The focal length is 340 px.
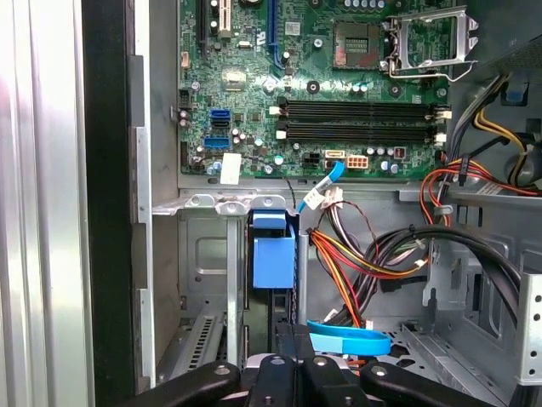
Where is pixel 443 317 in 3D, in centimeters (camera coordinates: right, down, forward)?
(16.2, 10.7, 31.1)

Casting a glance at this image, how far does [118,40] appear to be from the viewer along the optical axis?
0.477 ft

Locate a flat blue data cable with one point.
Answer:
[352, 340]

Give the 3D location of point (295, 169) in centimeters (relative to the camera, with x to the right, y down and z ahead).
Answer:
(2.3, -3.1, 30.8)

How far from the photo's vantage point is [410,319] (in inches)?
13.28

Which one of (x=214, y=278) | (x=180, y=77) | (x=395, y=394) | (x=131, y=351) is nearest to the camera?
(x=395, y=394)

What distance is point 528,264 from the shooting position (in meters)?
0.213

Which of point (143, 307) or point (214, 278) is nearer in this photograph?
point (143, 307)

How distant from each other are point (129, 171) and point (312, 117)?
0.621 ft

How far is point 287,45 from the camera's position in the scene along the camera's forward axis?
300 millimetres

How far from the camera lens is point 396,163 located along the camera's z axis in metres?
0.310

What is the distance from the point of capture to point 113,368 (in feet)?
0.511

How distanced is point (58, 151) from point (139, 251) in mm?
226

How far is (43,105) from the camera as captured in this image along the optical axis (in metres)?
0.315

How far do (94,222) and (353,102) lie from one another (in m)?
0.236

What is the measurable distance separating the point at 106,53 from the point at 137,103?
0.024 meters

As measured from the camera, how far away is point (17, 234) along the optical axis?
0.323 m

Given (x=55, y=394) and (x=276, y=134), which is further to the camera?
(x=55, y=394)
